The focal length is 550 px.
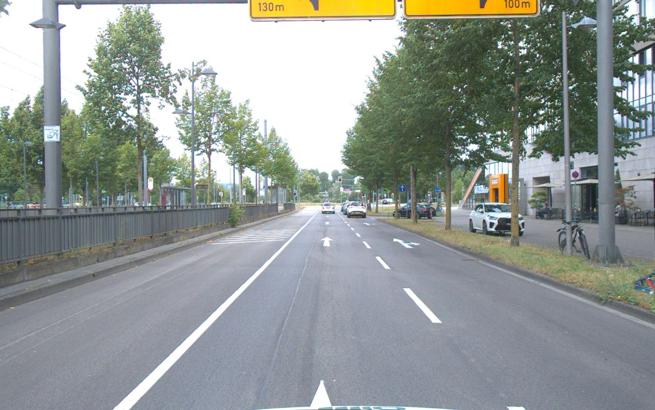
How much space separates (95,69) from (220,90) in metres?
11.6

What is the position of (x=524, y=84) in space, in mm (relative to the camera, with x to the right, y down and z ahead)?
(6315, -3679, 18189)

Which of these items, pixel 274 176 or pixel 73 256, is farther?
pixel 274 176

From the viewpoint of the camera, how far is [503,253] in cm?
1510

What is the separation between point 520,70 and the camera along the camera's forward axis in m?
18.3

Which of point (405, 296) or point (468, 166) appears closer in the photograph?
point (405, 296)

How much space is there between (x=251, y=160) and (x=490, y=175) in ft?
114

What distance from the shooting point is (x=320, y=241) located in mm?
21652

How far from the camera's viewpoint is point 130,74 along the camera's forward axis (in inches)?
648

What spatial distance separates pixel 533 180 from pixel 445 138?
26.3 m

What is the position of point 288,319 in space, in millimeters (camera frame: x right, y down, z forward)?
(-575, 1469, 7210)

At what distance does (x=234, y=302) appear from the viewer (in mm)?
8377

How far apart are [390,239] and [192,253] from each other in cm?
949

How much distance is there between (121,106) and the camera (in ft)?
51.7

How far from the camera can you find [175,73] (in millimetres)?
17473

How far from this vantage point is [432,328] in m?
6.70

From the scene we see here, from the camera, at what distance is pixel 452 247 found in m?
19.8

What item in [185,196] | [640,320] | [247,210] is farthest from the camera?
[185,196]

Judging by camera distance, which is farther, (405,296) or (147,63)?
(147,63)

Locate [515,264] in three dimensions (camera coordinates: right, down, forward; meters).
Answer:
(4.47, 1.45, 13.46)

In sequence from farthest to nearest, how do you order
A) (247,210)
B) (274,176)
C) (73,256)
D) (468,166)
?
(274,176), (247,210), (468,166), (73,256)

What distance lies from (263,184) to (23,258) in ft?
141

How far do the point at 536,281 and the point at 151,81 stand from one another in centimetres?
1194
